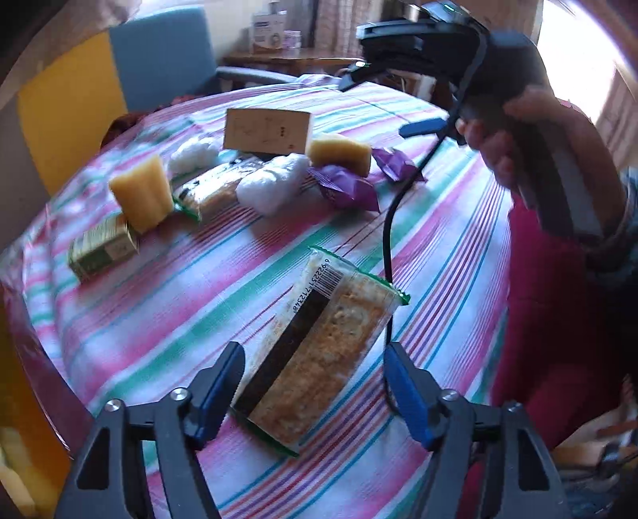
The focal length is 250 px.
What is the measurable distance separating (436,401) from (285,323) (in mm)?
76

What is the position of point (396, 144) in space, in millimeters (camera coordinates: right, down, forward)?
(127, -204, 319)

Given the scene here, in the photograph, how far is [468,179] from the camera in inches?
11.41

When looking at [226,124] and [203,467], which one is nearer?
[203,467]

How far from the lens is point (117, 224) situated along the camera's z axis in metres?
0.16

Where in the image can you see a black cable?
(387, 248)

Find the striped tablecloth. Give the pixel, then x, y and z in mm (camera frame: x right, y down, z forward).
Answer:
[160,311], at (-113, 25, 154)

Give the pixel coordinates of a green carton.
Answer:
(102, 246)

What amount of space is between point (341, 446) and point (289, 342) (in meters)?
0.07

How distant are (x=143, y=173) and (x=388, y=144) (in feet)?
1.05

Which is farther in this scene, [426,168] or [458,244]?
[426,168]

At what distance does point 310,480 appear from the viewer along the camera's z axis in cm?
10.6

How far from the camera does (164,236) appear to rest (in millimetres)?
191

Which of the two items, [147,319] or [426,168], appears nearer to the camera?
[147,319]

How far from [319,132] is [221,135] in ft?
0.47

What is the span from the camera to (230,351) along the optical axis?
98mm

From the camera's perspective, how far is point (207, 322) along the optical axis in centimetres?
15.5

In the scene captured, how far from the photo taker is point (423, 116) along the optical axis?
0.43m

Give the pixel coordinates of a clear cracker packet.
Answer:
[319, 351]

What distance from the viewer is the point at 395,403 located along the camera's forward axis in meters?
0.14

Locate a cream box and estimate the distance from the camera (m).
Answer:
(267, 130), 0.227 m

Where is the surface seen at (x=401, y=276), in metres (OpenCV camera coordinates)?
(0.070, -0.002, 0.187)
